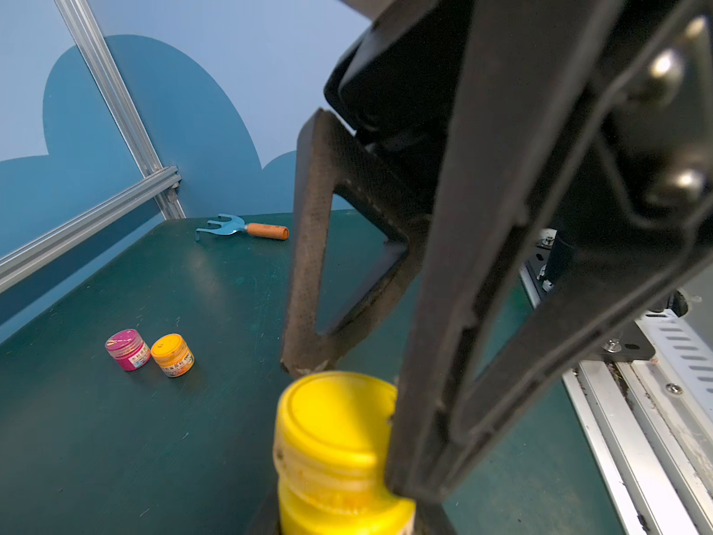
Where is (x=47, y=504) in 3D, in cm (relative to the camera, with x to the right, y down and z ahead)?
(-24.9, 17.8, 21.8)

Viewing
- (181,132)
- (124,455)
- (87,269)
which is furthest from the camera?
(181,132)

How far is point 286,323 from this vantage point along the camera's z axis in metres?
0.092

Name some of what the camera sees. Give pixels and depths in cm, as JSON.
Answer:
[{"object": "yellow paint jar", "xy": [341, 504], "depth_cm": 6.0}]

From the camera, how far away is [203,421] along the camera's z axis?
266mm

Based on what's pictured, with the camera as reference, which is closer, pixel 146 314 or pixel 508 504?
pixel 508 504

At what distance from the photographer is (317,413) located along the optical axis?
0.069m

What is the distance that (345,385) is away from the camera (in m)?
0.078

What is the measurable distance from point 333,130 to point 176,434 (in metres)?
0.289

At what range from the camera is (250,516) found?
202 mm

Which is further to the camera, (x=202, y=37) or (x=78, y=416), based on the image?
(x=202, y=37)

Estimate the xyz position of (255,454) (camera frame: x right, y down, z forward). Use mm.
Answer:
(-85, 146, 238)

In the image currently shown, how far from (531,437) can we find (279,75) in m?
0.584

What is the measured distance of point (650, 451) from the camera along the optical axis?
222mm

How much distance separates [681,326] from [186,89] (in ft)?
2.519

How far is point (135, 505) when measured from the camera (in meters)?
0.212

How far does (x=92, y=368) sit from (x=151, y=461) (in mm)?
167

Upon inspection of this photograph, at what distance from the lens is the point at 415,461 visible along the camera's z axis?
59mm
